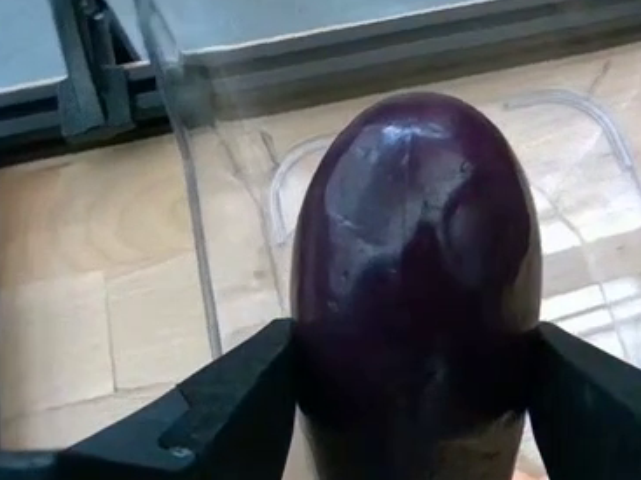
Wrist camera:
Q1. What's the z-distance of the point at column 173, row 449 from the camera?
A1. 6.1 centimeters

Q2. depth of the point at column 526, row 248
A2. 9.0 centimeters

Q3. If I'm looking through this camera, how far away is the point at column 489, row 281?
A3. 8.5 centimeters

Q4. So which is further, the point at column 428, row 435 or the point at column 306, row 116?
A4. The point at column 306, row 116

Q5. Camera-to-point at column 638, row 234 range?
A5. 21.4 centimeters

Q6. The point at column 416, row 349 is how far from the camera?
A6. 8.5 centimeters

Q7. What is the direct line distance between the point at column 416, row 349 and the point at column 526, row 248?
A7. 2.5 centimeters

